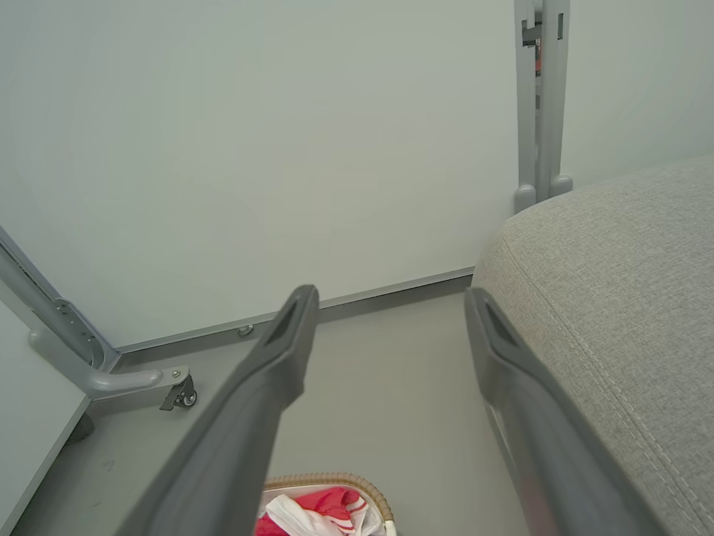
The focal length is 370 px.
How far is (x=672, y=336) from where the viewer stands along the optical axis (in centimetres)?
22.0

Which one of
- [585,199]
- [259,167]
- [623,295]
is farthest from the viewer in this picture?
[259,167]

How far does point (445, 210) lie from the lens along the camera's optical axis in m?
0.69

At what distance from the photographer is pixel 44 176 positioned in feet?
2.08

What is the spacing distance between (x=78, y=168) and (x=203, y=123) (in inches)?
9.35

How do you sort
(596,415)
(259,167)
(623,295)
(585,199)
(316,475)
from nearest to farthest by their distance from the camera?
(596,415)
(623,295)
(585,199)
(316,475)
(259,167)

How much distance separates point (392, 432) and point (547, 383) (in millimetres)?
578

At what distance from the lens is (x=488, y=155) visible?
63.5 centimetres

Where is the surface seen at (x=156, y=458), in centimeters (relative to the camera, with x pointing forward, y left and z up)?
(68.0, 36.9, -35.3)

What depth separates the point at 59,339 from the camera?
0.70 metres

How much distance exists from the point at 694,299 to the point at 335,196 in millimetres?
539

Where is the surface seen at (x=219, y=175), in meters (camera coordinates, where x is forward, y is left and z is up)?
(0.645, 0.240, 0.161)

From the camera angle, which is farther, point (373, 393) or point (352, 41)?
point (373, 393)

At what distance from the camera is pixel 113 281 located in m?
0.76

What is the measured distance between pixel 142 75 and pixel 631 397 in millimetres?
709

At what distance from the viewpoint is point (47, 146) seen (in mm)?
608

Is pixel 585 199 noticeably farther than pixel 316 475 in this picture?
No

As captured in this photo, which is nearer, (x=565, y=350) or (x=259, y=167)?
(x=565, y=350)

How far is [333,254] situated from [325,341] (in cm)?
20.0

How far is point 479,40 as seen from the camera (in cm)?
53.8

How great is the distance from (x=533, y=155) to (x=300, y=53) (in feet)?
1.41

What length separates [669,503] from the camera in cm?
17.7

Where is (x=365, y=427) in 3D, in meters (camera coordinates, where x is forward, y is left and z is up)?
(0.615, -0.015, -0.270)
